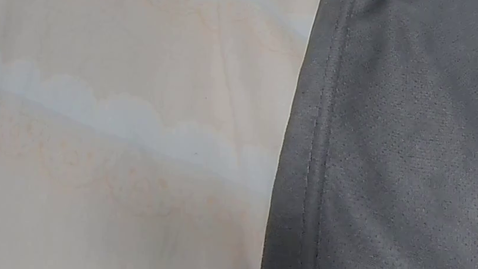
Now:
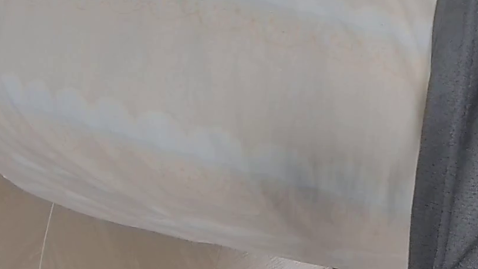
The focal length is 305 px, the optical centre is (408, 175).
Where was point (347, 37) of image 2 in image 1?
[147, 174]
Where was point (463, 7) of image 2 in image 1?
[315, 124]
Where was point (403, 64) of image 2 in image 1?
[219, 216]
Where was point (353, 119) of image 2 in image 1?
out of view
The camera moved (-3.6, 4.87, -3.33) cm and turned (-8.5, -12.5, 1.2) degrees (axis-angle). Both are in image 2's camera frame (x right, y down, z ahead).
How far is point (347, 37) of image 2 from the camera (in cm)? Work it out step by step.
Match in image 1: (147, 174)
Lens distortion: too large to triangulate
Estimated depth ≈ 12.4 cm
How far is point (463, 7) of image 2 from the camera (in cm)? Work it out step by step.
Match in image 1: (315, 124)
Lens distortion: too large to triangulate
Estimated depth ≈ 13.3 cm
